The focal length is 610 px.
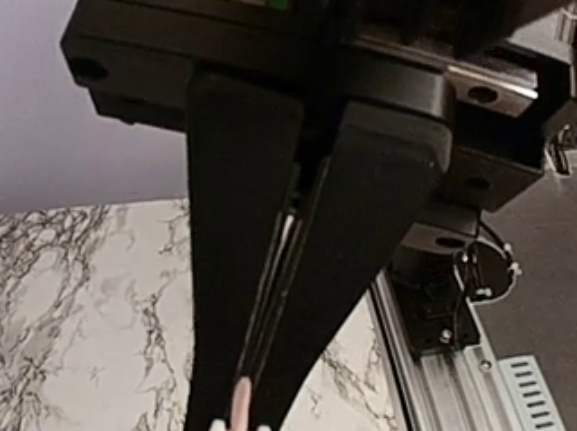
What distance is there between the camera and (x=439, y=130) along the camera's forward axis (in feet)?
0.326

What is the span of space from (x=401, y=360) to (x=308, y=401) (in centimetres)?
9.5

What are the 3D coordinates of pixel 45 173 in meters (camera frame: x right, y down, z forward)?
(-0.302, -0.054, 0.715)

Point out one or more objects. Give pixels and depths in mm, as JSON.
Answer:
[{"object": "zip strip", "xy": [239, 406], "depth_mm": 96}]

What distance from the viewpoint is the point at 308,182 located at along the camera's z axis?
10.4 centimetres

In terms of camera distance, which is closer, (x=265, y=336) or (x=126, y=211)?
(x=265, y=336)

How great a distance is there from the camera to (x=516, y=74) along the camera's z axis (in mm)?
111

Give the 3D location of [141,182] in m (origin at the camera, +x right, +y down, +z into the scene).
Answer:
(-0.184, -0.042, 0.742)

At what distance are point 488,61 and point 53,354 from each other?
0.527 metres

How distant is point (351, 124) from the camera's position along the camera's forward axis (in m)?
0.097

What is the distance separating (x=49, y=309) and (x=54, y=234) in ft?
0.398

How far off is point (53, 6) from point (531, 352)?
23.60 inches

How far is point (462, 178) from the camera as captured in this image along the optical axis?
0.437ft

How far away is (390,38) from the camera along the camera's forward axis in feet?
0.335

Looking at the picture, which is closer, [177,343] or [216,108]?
[216,108]

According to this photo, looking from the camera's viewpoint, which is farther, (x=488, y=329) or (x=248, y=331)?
(x=488, y=329)

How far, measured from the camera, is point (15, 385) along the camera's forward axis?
0.510 m

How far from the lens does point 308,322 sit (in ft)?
0.325
